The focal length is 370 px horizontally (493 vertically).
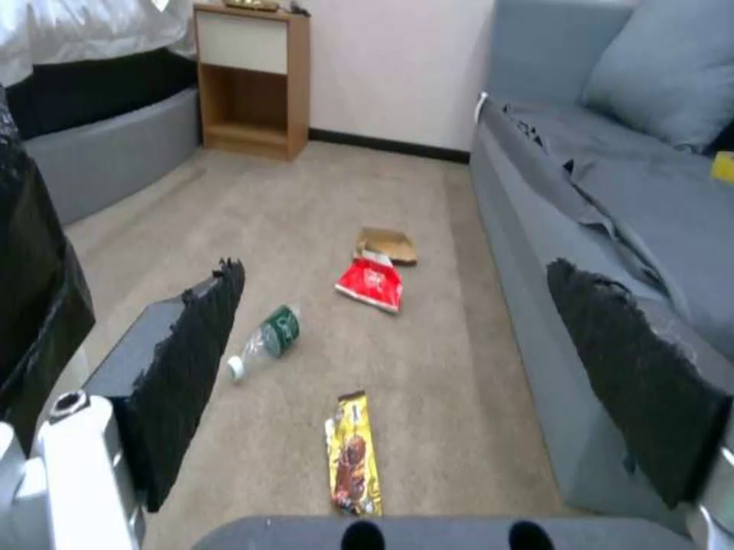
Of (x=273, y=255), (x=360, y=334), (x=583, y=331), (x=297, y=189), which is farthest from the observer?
(x=297, y=189)

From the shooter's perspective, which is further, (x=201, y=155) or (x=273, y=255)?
(x=201, y=155)

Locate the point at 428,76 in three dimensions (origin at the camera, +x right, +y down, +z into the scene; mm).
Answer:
(287, -714, 1759)

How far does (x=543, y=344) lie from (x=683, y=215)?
265 millimetres

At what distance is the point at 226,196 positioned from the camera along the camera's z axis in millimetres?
1314

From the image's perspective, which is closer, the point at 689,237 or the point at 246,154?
the point at 689,237

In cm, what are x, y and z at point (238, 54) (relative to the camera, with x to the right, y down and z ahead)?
(-52.3, -68.0, 150.4)

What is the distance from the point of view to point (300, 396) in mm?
691

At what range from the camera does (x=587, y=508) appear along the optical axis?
567 millimetres

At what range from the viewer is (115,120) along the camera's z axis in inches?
45.74

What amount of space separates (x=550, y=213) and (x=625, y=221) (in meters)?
0.16

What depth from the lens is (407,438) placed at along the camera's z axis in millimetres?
646

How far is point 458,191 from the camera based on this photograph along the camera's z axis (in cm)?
158.3

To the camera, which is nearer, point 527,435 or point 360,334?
point 527,435

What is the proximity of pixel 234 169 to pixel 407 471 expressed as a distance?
1246mm

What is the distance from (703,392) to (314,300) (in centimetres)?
86.0

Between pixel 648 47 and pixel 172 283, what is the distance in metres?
1.50

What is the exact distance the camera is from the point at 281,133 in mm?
1690

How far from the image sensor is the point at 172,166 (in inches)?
56.52

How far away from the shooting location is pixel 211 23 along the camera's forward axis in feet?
4.81

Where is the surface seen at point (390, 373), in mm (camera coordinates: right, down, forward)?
(45, 147, 754)

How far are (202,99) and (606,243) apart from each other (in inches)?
62.95

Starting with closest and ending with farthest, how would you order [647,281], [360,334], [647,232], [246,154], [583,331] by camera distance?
[583,331]
[647,281]
[647,232]
[360,334]
[246,154]
